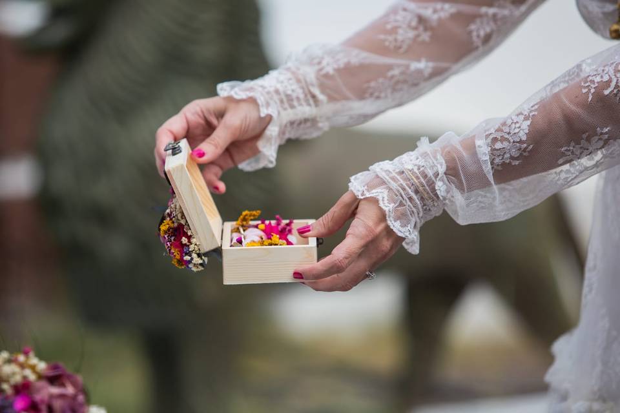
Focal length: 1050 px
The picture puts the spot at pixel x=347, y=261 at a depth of 34.0 inches.
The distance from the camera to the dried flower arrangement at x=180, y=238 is 36.1 inches.
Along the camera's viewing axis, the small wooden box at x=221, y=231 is 37.8 inches out.
